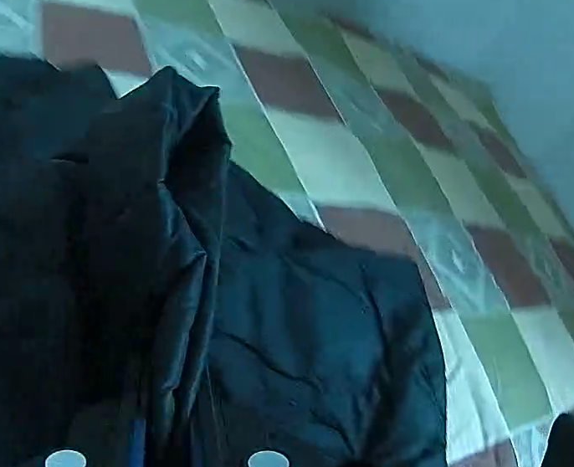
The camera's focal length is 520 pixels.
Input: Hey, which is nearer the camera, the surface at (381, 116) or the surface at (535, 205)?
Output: Closer: the surface at (381, 116)
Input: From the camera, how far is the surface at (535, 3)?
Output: About 32.4 inches from the camera.
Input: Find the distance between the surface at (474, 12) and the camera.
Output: Estimated at 33.2 inches.
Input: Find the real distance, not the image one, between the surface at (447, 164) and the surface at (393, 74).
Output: roughly 6.9 inches
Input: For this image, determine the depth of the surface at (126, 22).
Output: I'd say 16.7 inches.
